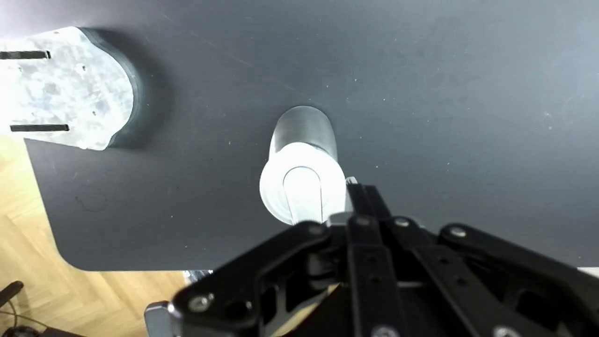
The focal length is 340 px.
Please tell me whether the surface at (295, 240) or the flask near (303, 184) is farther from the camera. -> The flask near (303, 184) is farther.
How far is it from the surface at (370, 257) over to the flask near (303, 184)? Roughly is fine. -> Approximately 247 millimeters.
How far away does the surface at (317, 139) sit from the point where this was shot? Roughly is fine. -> About 405 millimeters.
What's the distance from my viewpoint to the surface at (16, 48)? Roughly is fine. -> Depth: 518 millimeters.
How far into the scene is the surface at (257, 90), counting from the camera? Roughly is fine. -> I'd estimate 556 millimeters.
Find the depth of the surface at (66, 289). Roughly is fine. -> Its depth is about 1568 millimeters.
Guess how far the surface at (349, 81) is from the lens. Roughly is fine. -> 549 millimeters.
